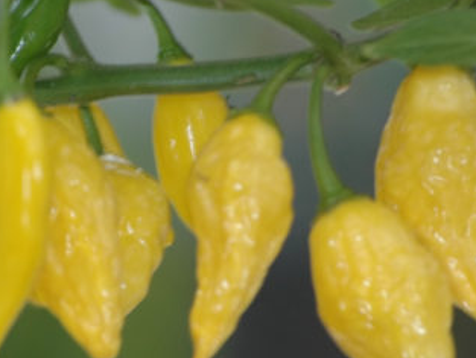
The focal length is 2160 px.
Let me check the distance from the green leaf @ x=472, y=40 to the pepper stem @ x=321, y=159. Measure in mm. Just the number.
51

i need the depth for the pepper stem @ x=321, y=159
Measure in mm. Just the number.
426

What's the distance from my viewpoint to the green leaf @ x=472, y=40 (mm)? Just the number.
385

